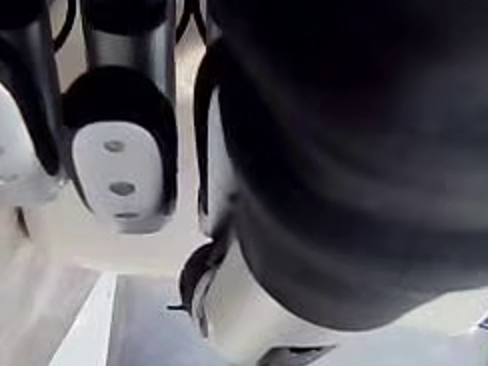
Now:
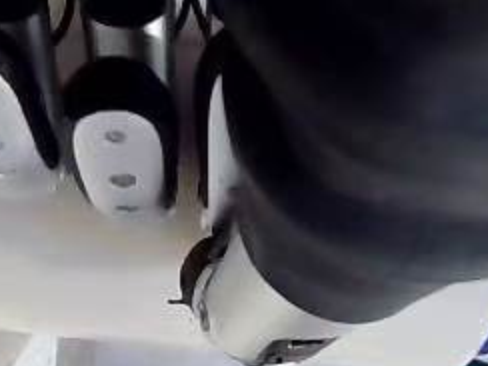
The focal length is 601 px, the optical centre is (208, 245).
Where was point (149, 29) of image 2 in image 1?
on the gripper
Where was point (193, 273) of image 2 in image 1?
on the gripper
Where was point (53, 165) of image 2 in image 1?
on the gripper
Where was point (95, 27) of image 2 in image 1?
on the gripper
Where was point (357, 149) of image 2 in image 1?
on the gripper
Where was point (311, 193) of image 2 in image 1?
on the gripper
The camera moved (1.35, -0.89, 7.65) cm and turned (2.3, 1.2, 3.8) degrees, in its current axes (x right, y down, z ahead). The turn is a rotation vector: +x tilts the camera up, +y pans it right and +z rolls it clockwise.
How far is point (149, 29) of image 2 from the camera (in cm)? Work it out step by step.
Same point in image 1: it moves with the camera, so can't triangulate
Estimated depth ~ 9.5 cm
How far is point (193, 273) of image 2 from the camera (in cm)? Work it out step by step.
Same point in image 1: it moves with the camera, so can't triangulate
Estimated depth ~ 11.0 cm
